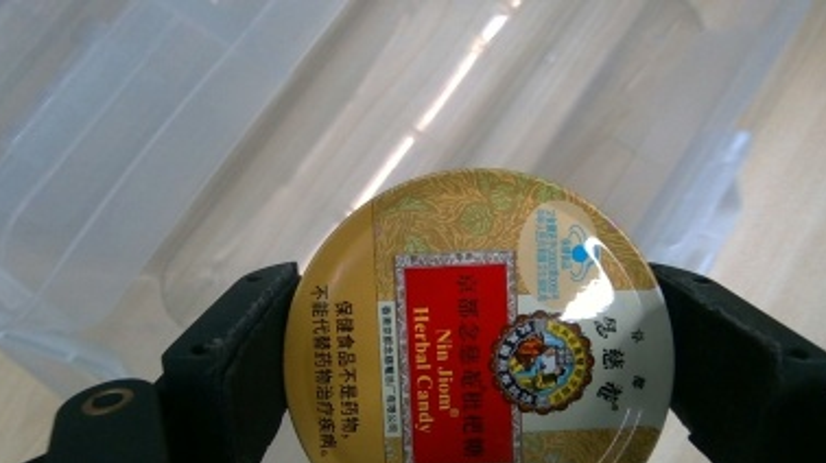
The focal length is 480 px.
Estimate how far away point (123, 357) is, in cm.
24.6
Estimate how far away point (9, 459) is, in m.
0.240
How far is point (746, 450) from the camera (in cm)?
7.1
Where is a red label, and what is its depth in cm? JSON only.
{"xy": [455, 293], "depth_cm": 7.8}
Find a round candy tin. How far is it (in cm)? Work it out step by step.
Location: (477, 365)
Edges: (287, 346), (671, 346)
Span in the image = 671 - 287 = 384 px
Physical span ≈ 6.5 cm
Distance = focal length · physical span / span in the image = 480 · 6.5 / 384 = 8.1 cm
